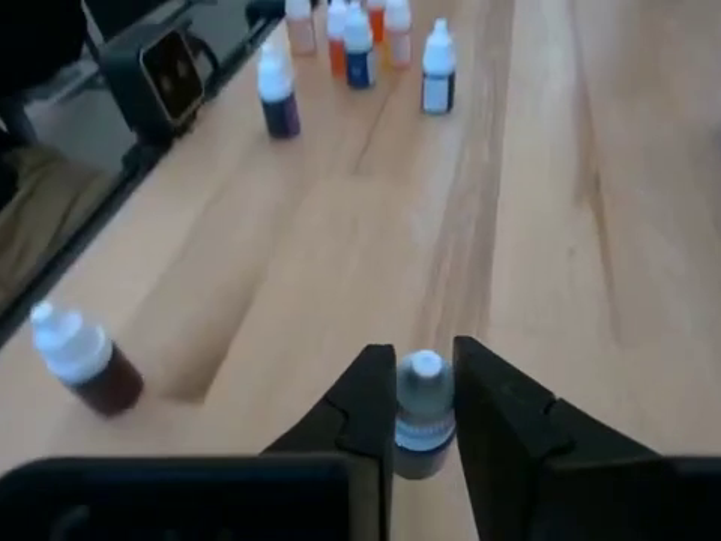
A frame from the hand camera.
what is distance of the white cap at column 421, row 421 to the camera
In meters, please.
0.096m
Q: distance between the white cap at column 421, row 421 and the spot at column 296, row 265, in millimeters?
127mm
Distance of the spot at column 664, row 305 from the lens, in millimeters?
183mm
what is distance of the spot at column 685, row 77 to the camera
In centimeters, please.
29.2cm
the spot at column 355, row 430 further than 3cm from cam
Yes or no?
yes
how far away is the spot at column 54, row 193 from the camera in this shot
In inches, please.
23.8in
